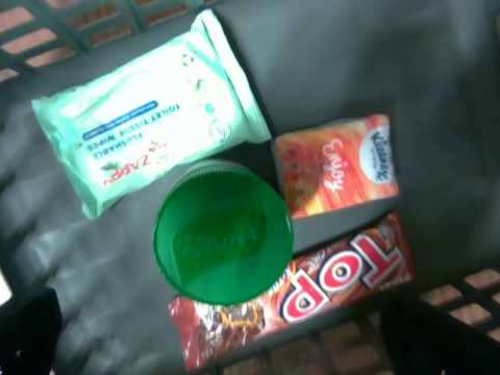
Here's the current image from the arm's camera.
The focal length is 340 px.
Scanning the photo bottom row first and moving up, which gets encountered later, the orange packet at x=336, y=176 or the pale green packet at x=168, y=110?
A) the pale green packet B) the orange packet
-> A
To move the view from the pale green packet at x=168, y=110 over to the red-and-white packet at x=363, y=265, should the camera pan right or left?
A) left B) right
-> B
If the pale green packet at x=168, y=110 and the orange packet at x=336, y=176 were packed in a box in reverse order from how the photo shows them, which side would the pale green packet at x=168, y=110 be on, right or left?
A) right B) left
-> A
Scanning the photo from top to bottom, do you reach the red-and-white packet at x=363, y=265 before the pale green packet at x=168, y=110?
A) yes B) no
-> B
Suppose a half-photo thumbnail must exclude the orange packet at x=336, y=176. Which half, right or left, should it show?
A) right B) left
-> B
